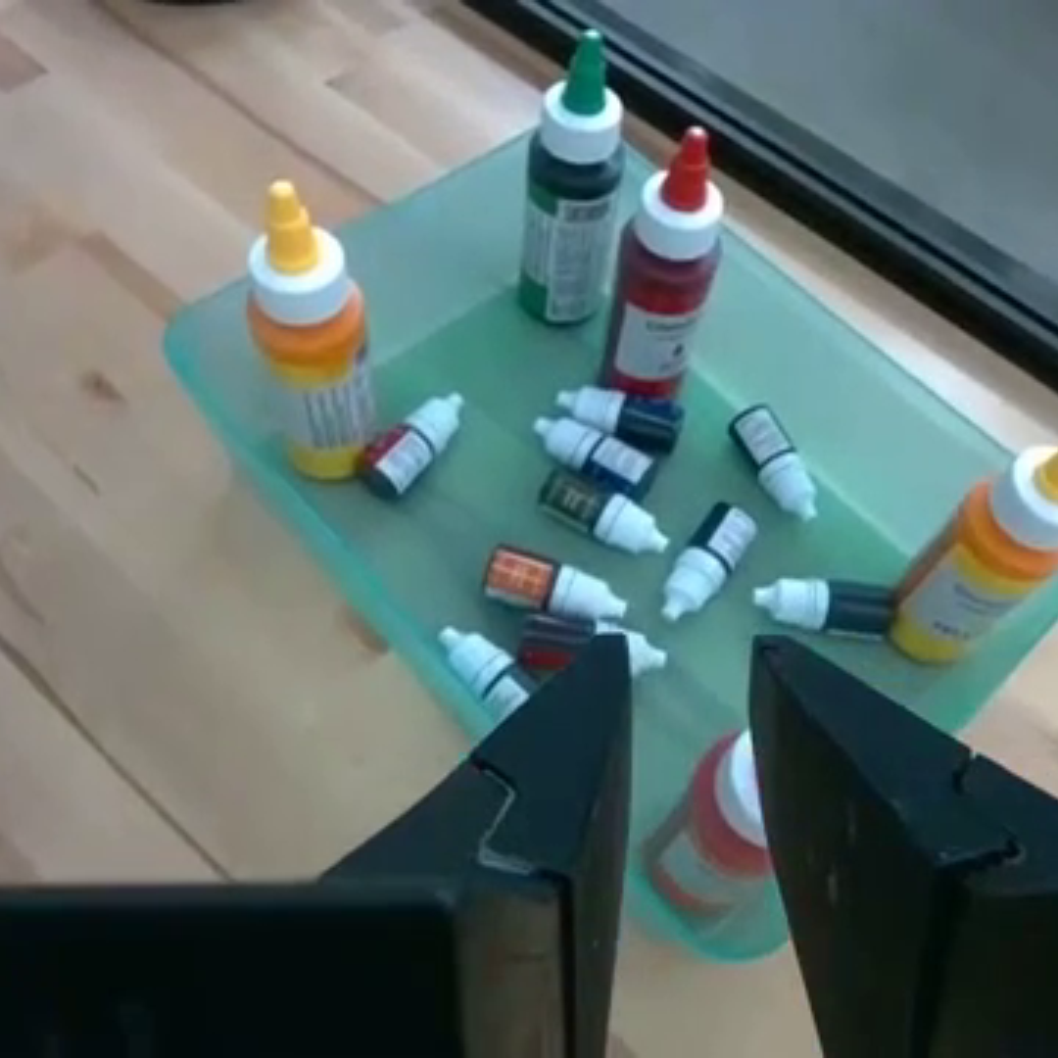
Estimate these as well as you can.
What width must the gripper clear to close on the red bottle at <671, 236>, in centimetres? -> It measures about 3.3cm.
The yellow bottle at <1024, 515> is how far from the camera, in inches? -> Approximately 10.8in.
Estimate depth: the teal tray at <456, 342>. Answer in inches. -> I'd say 15.5in.
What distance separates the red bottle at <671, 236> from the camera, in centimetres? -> Roughly 30.7cm from the viewpoint.
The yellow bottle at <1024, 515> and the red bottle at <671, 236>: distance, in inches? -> My estimate is 5.5in.
